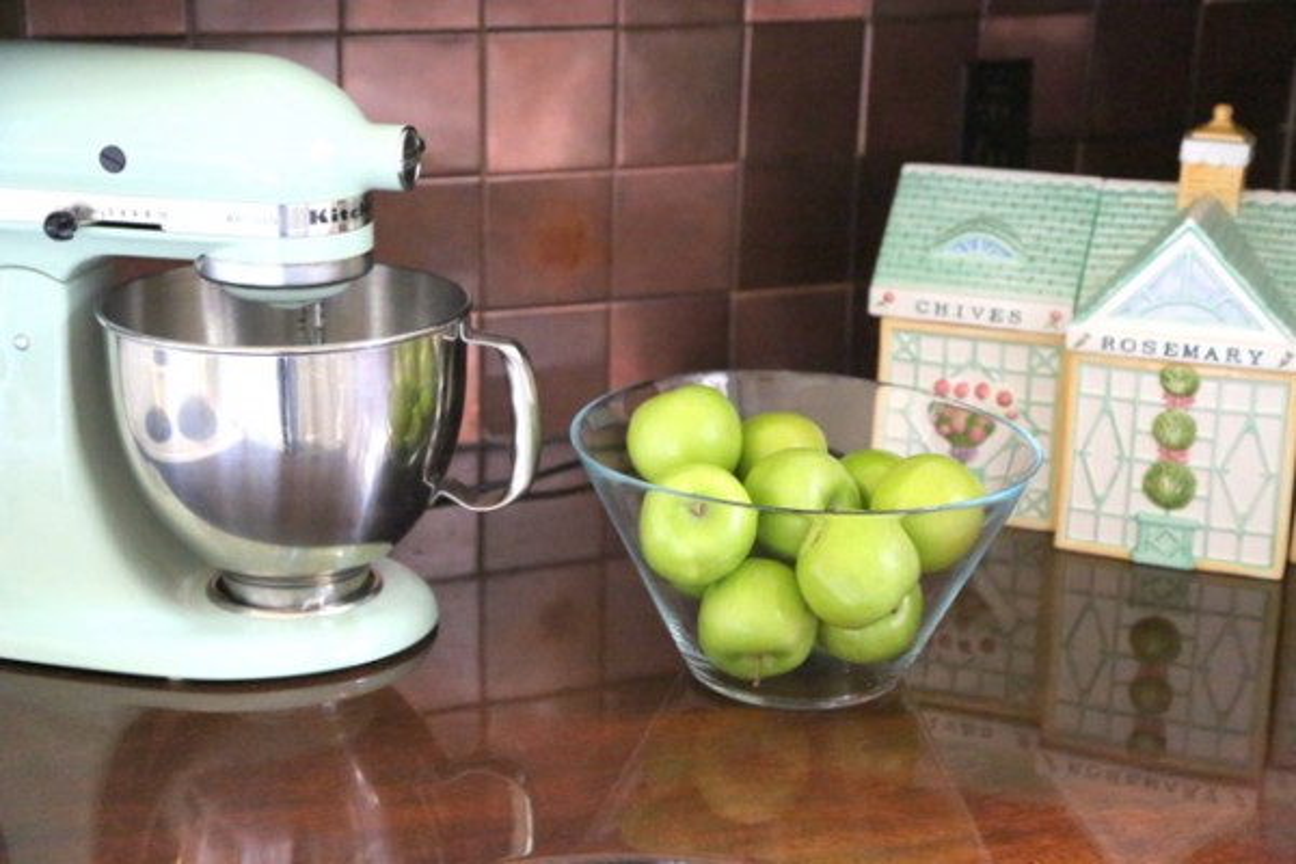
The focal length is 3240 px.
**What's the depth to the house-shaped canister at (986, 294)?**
In camera coordinates, the house-shaped canister at (986, 294) has a depth of 2.07m.

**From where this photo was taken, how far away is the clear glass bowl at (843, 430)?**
Looking through the camera, the clear glass bowl at (843, 430) is about 2.07m away.

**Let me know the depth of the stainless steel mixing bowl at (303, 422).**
From the viewpoint of this photo, the stainless steel mixing bowl at (303, 422) is 1.79m away.

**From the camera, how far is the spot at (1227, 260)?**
The spot at (1227, 260) sits 1.98m from the camera.

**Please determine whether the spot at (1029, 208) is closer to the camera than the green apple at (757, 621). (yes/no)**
No.

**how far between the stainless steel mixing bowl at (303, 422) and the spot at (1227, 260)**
The real-world distance between the stainless steel mixing bowl at (303, 422) and the spot at (1227, 260) is approximately 0.59m.

